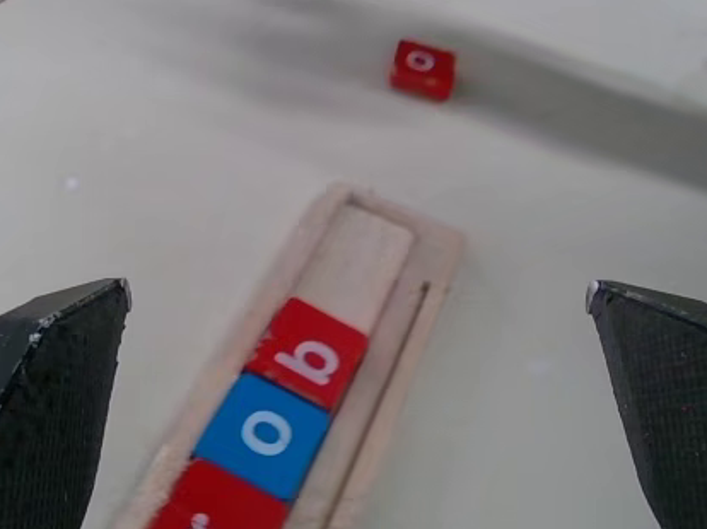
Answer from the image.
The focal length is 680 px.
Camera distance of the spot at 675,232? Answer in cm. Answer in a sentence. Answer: The camera is separated from the spot at 675,232 by 30.7 cm.
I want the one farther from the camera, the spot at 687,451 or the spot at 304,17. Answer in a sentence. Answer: Of the spot at 687,451 and the spot at 304,17, the one with the larger depth is the spot at 304,17.
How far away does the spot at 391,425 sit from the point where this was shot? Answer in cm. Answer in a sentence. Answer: Measured from the camera, the spot at 391,425 is 21.4 cm away.
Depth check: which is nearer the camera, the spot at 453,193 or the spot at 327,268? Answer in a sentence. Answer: Of the spot at 453,193 and the spot at 327,268, the lower depth value goes to the spot at 327,268.
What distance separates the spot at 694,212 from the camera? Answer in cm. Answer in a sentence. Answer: The spot at 694,212 is at a depth of 31.9 cm.
